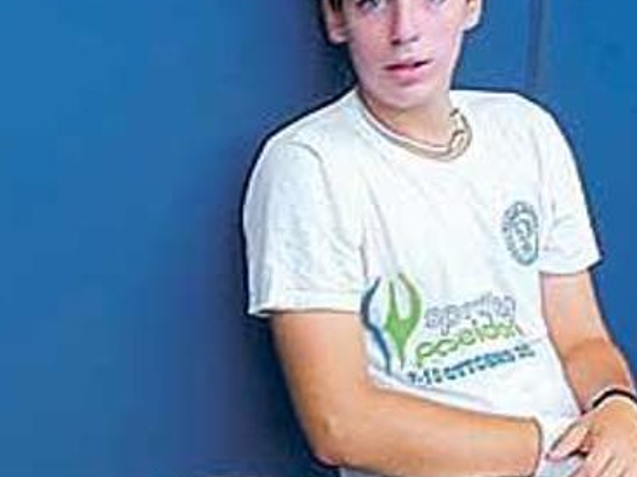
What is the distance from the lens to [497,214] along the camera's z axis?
2145 mm

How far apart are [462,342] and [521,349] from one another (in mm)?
66

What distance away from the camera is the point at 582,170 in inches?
94.1

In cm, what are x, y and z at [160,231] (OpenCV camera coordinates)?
(-15, -1, 209)

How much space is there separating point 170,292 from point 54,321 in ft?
0.41

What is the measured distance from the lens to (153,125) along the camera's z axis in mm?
2061

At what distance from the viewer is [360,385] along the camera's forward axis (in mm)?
2019

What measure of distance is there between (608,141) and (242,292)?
49 centimetres

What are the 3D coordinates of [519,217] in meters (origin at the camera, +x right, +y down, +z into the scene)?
(0.20, -0.02, 2.17)

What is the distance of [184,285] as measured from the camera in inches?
83.3

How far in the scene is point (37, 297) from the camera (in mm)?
2029

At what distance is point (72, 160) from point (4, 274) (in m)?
0.12

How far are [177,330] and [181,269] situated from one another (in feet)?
0.20

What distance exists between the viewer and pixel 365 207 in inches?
81.2

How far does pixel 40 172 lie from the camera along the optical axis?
2.00m

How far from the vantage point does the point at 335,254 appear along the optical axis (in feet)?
6.66

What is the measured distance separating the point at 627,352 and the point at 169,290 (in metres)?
0.62

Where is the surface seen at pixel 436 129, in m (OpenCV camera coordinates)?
(0.11, -0.11, 2.13)
